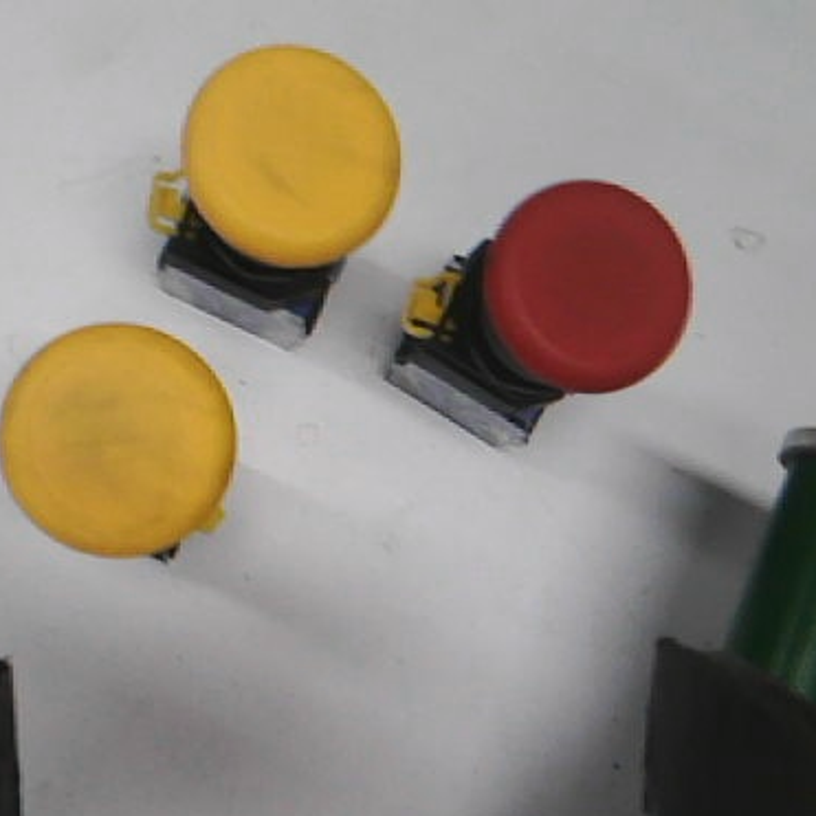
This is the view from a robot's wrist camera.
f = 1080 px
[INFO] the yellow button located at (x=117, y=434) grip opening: 4 cm
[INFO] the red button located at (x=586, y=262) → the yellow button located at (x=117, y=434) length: 9 cm
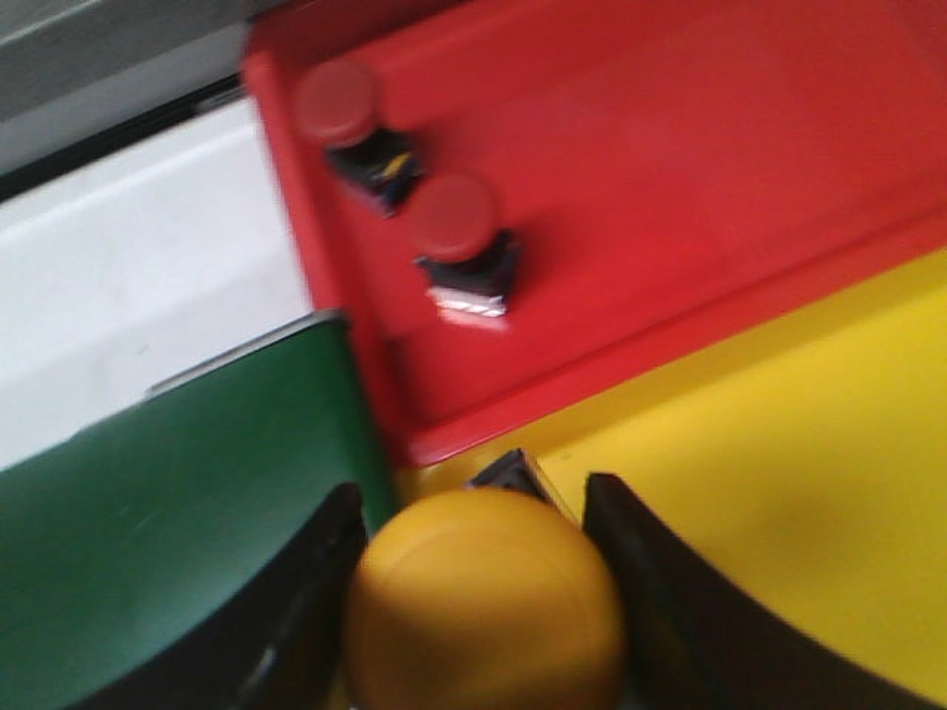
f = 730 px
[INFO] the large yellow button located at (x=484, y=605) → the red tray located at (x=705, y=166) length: 31 cm
